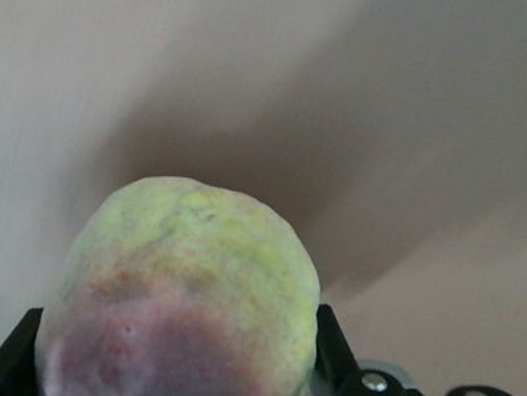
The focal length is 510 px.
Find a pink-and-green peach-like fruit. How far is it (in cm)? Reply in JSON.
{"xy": [176, 338], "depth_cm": 11.4}
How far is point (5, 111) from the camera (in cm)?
16.3
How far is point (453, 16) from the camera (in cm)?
14.9
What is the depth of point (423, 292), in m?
0.168
